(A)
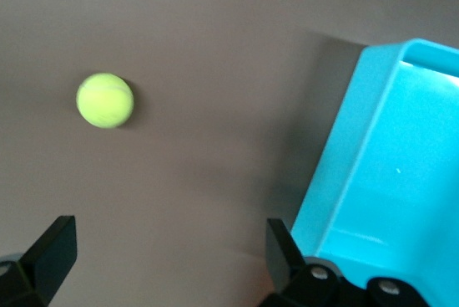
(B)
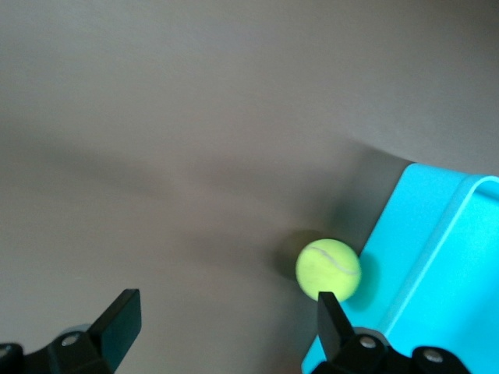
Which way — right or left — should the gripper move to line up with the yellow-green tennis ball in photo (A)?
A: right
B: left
B
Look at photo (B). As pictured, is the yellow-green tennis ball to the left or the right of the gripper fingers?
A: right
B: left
A
